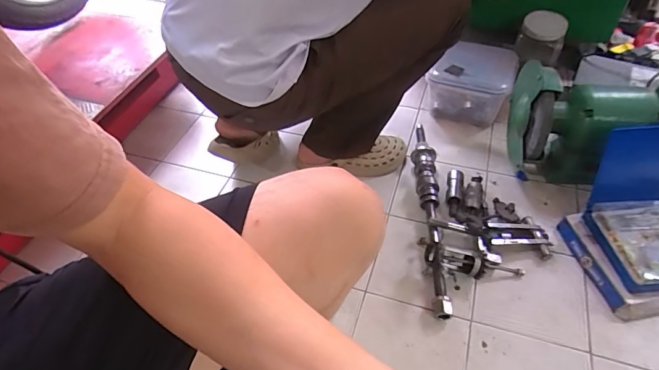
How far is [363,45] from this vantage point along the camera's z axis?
781mm

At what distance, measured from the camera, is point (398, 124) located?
1145 mm

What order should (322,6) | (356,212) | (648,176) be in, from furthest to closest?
(648,176) > (322,6) > (356,212)

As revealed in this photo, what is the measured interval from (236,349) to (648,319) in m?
0.804

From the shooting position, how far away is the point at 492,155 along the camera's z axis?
1.075 m

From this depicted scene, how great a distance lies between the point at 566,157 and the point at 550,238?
22.7 cm

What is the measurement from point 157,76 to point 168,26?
501mm

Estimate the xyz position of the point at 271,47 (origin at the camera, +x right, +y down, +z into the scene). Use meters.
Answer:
(-0.091, -0.218, 0.667)

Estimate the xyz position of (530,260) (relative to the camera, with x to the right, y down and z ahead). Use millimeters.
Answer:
(407, 153, 854)

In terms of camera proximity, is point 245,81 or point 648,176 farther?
point 648,176

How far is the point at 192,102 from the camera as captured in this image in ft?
3.937

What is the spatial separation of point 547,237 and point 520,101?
0.318m

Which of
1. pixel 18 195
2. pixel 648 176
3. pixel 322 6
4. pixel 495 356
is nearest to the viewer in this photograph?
pixel 18 195

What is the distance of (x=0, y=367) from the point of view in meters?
0.350

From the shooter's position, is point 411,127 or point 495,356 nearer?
point 495,356

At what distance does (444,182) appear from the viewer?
3.442 ft

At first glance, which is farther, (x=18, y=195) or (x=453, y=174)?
(x=453, y=174)

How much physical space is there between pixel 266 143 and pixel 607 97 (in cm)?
77.9

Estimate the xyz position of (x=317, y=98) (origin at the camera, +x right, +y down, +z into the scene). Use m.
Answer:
(-0.022, -0.154, 0.757)

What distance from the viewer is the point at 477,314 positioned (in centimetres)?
78.8

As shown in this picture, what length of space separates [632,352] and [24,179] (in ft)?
2.940

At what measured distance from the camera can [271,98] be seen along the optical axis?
0.707 metres

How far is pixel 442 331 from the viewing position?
760 millimetres
